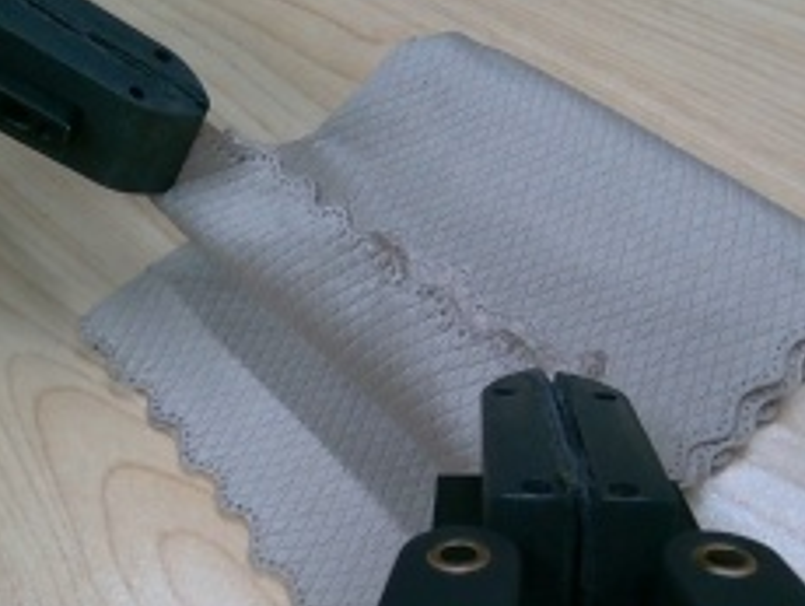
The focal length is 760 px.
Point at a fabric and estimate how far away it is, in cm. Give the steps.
Location: (477, 236)
Endpoints: (221, 492), (663, 143)
Size in the image = √((663 − 221)² + (492 − 143)²) = 563 px
Actual size ≈ 12.1 cm
Distance = focal length × actual size ÷ size in the image = 760 × 12.1 ÷ 563 = 16.3 cm
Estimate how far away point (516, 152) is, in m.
0.173
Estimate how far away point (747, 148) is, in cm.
18.1
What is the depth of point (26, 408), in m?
0.169
